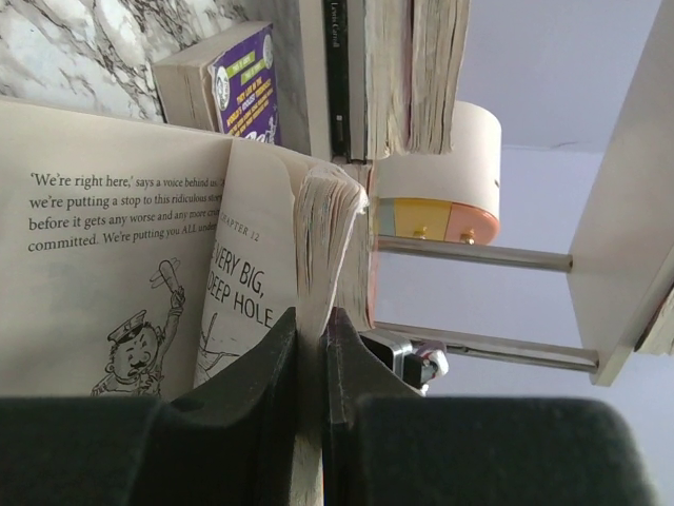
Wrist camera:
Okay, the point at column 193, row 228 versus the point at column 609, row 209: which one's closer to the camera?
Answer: the point at column 193, row 228
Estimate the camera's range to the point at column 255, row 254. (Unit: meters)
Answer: 0.159 meters
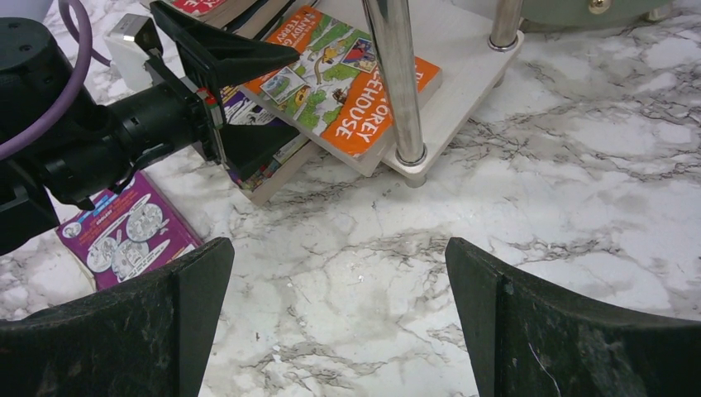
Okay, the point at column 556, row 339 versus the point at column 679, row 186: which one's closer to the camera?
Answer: the point at column 556, row 339
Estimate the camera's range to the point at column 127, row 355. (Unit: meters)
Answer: 0.079 meters
